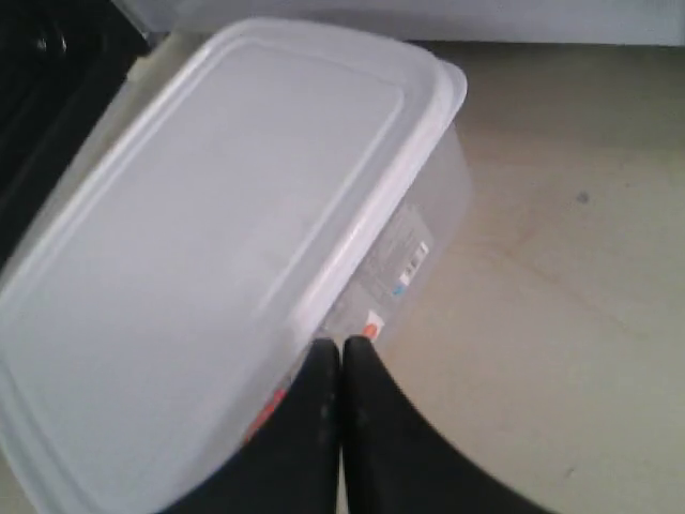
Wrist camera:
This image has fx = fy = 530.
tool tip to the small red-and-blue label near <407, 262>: 7.1 cm
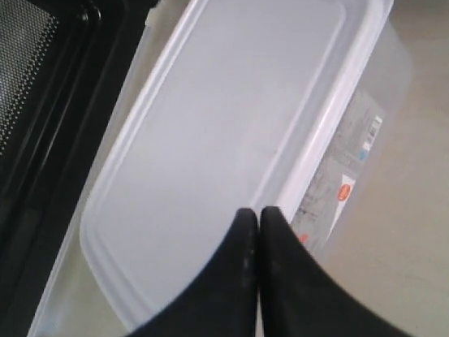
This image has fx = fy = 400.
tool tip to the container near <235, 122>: 7.8 cm
